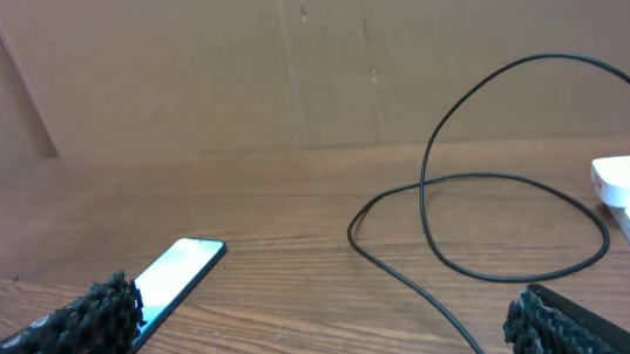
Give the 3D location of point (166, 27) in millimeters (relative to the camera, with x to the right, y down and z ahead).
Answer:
(-271, -274, 697)

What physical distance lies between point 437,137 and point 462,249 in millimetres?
272

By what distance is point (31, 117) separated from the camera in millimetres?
948

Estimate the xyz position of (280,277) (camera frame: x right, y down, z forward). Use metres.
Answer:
(-0.034, 0.102, 0.397)

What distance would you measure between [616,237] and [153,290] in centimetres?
46.1

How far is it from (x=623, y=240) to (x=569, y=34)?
0.29 metres

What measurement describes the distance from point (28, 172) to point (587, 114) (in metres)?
1.14

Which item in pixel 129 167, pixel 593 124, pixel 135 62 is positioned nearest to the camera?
pixel 593 124

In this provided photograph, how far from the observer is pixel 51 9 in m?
0.78

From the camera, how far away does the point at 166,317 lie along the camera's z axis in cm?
37.9

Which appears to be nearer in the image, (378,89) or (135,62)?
(378,89)

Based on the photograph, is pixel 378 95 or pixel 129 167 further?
pixel 129 167

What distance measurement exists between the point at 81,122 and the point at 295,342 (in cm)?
81.5

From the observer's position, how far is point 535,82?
520mm

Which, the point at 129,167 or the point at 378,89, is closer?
the point at 378,89

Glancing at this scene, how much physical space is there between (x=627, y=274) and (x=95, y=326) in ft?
1.25

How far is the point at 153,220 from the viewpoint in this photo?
568mm

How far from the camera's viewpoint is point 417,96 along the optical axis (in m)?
0.59

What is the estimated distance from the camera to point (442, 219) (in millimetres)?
423

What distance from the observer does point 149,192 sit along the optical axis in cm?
66.6

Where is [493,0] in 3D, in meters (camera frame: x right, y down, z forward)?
(0.243, -0.240, 0.495)

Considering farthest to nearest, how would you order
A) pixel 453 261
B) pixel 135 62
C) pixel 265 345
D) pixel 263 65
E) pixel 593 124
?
pixel 135 62, pixel 263 65, pixel 593 124, pixel 453 261, pixel 265 345

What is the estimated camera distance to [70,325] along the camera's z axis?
0.239ft
